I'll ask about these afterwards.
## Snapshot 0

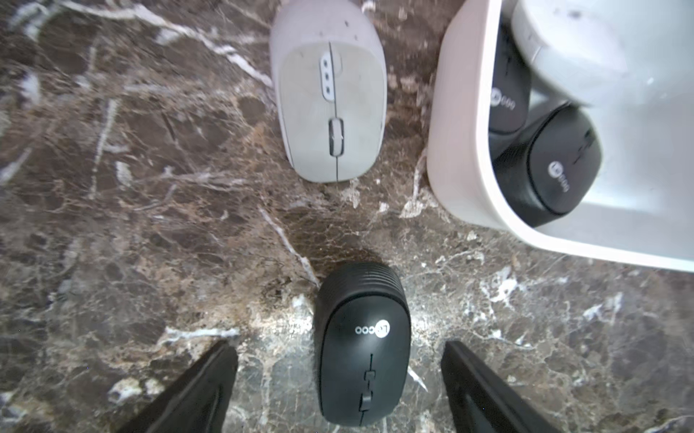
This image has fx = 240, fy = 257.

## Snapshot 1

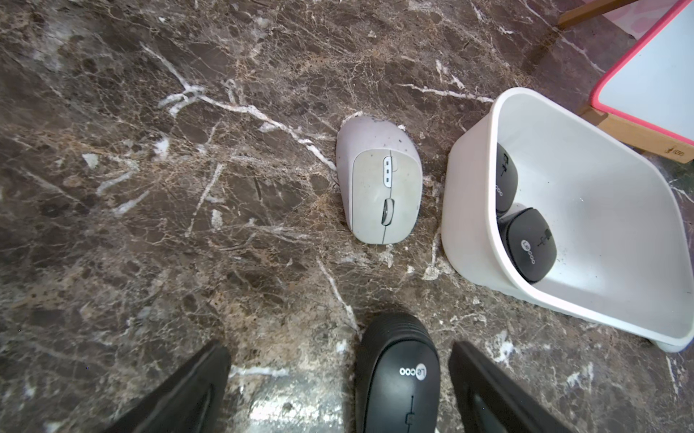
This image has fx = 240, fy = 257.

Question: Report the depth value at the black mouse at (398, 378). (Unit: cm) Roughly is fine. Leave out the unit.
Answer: 16

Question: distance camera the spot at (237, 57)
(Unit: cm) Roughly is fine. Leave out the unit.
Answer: 20

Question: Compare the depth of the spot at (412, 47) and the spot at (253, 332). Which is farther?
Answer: spot at (412, 47)

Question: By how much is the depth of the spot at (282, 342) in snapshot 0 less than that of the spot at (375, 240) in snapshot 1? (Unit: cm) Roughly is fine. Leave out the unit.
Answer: 3

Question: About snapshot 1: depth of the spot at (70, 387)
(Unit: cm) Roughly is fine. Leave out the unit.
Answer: 13

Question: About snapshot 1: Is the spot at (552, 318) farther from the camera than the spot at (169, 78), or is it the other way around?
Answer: spot at (552, 318)

